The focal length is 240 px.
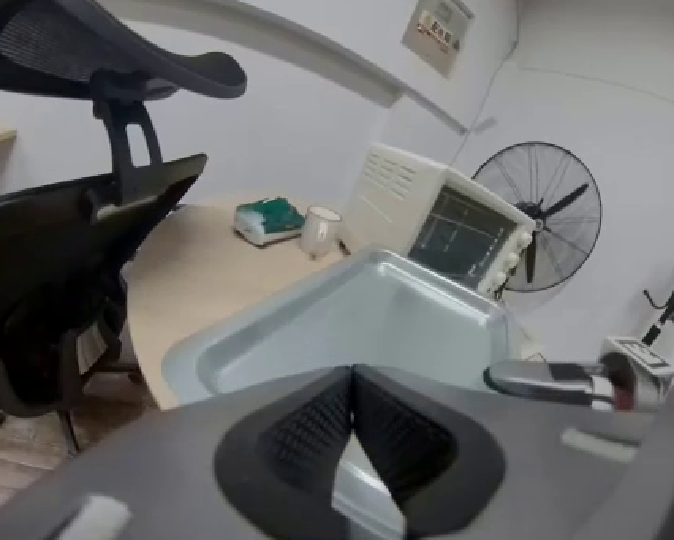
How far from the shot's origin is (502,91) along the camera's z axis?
4.123ft

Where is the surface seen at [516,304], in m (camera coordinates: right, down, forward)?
(1.126, 0.236, 1.285)

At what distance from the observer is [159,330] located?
23.8 centimetres

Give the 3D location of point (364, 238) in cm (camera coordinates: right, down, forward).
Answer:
(5.9, -6.7, 49.7)

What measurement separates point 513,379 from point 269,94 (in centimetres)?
138.3

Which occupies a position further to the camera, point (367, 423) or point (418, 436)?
point (367, 423)

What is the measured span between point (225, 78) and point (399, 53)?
1.341 meters

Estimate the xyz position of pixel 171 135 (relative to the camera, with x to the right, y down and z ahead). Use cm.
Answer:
(-80.9, -63.8, 92.0)

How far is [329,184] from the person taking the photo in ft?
4.707

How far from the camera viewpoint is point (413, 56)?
1.038 metres

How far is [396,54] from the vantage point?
1.006m

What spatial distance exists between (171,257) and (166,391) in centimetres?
23.8

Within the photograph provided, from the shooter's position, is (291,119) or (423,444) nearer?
(423,444)

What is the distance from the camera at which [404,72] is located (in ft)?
3.547

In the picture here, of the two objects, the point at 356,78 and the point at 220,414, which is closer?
the point at 220,414

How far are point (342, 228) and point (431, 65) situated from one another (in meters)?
1.372

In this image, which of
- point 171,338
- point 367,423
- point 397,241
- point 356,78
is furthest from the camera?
point 356,78

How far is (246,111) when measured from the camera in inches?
39.83

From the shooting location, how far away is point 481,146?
1436 mm

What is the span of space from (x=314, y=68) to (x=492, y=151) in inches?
51.39

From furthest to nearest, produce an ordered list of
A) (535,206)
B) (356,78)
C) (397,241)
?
1. (356,78)
2. (535,206)
3. (397,241)

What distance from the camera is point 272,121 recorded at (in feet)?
3.579

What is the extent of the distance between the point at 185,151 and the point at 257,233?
0.956 meters
